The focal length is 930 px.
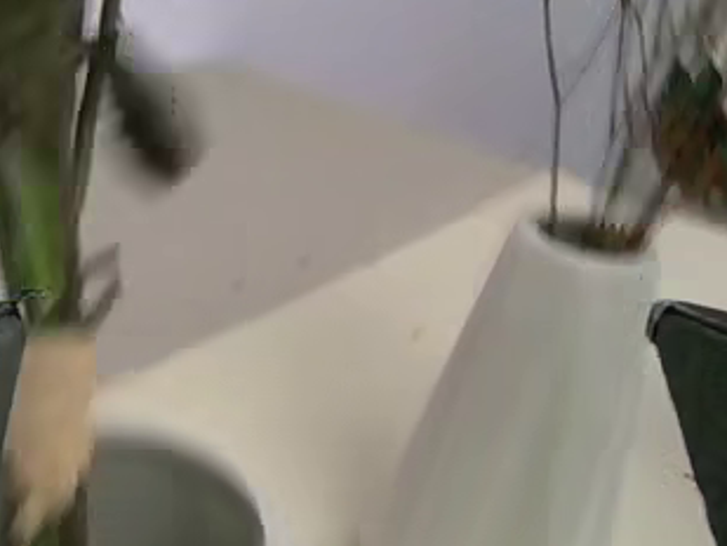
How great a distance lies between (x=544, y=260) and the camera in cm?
25.7

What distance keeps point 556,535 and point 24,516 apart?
177 mm

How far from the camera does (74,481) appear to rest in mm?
145

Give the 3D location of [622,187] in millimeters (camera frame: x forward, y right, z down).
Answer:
(265, 70, -24)

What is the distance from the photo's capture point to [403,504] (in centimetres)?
29.2

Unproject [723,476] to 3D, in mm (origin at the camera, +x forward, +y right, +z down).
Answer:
(95, 35, 20)

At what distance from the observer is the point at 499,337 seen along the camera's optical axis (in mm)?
265

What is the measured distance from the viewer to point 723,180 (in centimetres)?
25.1

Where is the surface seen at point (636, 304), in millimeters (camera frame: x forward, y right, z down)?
(259, 72, 9)

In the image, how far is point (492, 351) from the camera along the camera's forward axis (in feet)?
0.874

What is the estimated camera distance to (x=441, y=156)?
2.714 feet

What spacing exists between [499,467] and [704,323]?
0.580 feet

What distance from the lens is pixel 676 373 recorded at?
0.337 ft

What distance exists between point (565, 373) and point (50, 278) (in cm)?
15.9

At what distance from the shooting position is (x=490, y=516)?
10.70 inches

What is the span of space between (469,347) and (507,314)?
0.68 inches
